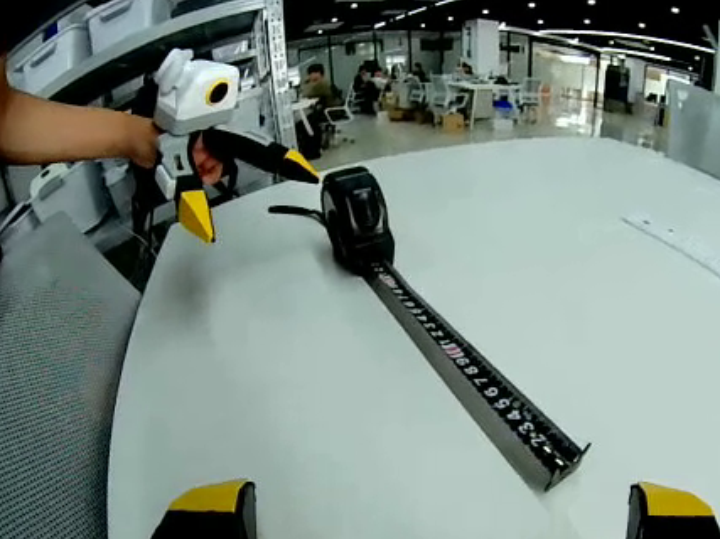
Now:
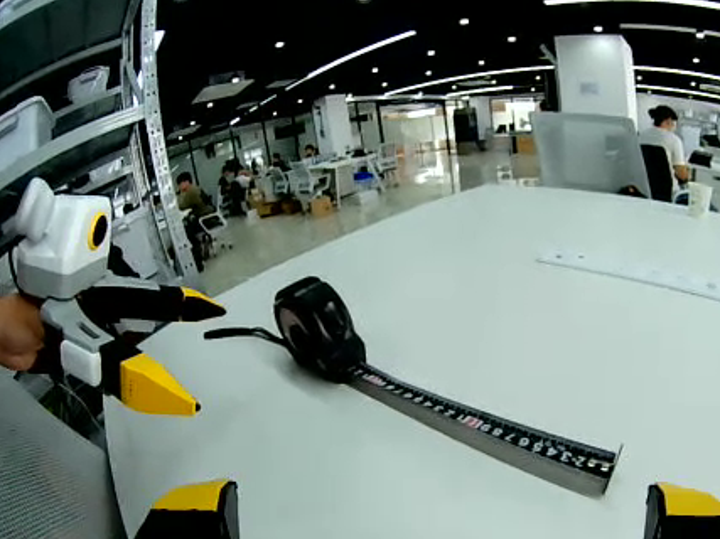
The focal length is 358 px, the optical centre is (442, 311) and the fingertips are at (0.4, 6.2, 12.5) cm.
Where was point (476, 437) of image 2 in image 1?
[448, 367]
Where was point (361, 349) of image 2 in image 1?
[391, 249]
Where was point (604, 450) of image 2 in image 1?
[571, 441]
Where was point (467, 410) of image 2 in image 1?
[456, 337]
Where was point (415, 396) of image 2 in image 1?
[416, 307]
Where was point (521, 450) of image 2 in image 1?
[484, 400]
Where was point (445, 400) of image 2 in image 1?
[441, 319]
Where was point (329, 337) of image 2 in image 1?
[356, 226]
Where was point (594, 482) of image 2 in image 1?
[540, 472]
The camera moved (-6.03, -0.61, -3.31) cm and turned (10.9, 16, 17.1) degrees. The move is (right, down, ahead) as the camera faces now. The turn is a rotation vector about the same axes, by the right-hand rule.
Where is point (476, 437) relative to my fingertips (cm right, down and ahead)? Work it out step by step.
In image 1: (448, 367)
Lens distortion: small
With the camera's turn undone = (448, 367) rotated by (-10.9, -16, -17.1) degrees = (373, 453)
Shift in x = 373 - 476 = -103 px
Pixels from centre = 373 - 442 = -69 px
Depth = (focal length · move right - pixels from centre · move ahead) / shift = (358 · (-6.03) - (-69) · (-3.31)) / (-103) = (-2158.74 - 228.39) / (-103) = -2387.13 / (-103) = 23.2 cm
Right of the camera ≈ 2.3 cm
Down from the camera ≈ 8.5 cm
Offset = (right, down, depth) - fingertips = (2.3, 8.5, 23.2) - (0.4, 6.2, 12.5) = (1.9, 2.3, 10.7) cm
Between the fingers? no
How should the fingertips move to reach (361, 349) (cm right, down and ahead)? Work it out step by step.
In image 1: (391, 249)
Lens distortion: small
With the camera's turn undone = (391, 249) rotated by (-10.9, -16, -17.1) degrees = (277, 350)
Shift in x = 277 - 361 = -84 px
Pixels from centre = 277 - 442 = -165 px
Depth = (focal length · move right - pixels from centre · move ahead) / shift = (358 · (-6.03) - (-165) · (-3.31)) / (-84) = (-2158.74 - 546.15) / (-84) = -2704.89 / (-84) = 32.2 cm
Right of the camera ≈ -7.5 cm
Down from the camera ≈ 3.5 cm
Offset = (right, down, depth) - fingertips = (-7.5, 3.5, 32.2) - (0.4, 6.2, 12.5) = (-7.9, -2.7, 19.7) cm
Between the fingers? no
